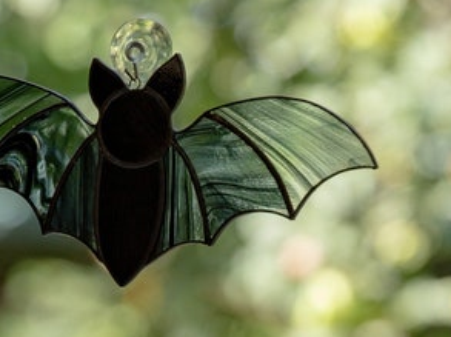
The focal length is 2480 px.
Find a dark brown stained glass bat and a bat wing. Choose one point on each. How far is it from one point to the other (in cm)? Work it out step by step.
Dark brown stained glass bat: pixel (136, 157), depth ≈ 97.1 cm
Bat wing: pixel (251, 163), depth ≈ 98.7 cm
Gap in the image plane ≈ 4.5 cm
Depth gap = 98.7 - 97.1 = 1.6 cm
Straight-line distance = √(gap in the image plane² + depth gap²) = √(4.5² + 1.6²) = 4.8 cm
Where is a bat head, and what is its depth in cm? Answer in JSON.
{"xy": [136, 113], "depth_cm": 95.8}
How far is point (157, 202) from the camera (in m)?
0.98
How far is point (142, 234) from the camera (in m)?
0.98
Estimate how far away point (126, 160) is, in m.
0.97
